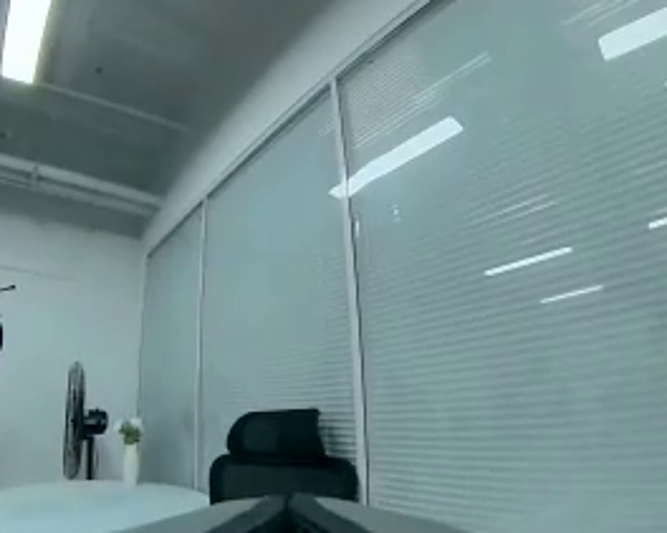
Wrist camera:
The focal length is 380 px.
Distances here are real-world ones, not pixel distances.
<question>Any idea how far the spot at column 536, row 304 is from the spot at column 347, row 329?</question>
<answer>~0.6 m</answer>
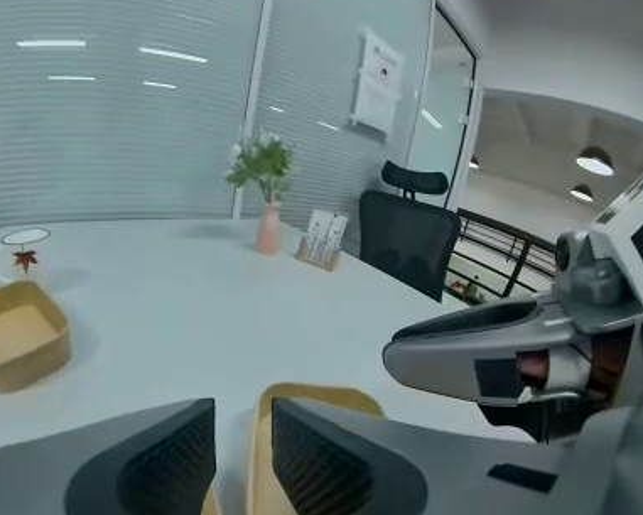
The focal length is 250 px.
<question>Any idea how far the spot at column 394, row 71 is from the spot at column 473, row 357?</question>
<answer>~1.6 m</answer>
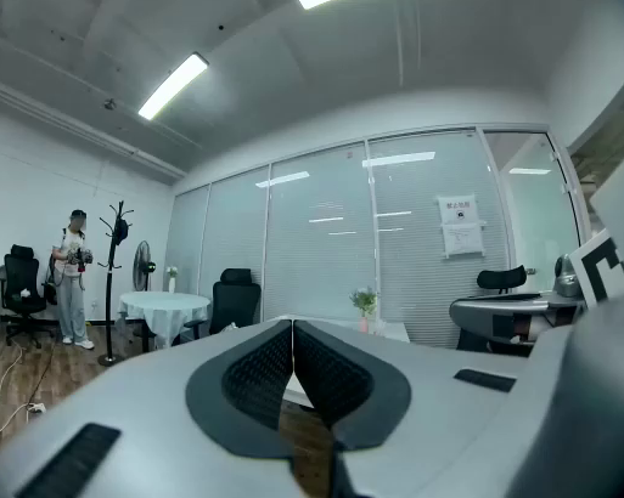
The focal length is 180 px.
<question>Any idea how far the spot at column 234, row 64 is from the spot at column 310, row 107?</question>
<answer>~1.2 m</answer>
